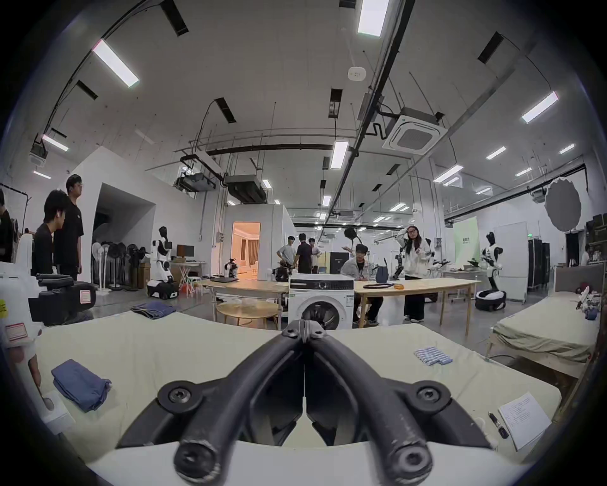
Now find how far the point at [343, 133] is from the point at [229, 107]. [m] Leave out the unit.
3.795
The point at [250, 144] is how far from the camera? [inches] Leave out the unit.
231.4
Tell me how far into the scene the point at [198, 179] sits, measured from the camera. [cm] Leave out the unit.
488.9
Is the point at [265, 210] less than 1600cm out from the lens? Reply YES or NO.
YES
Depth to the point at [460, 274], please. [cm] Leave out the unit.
332.7
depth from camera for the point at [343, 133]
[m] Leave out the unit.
5.336
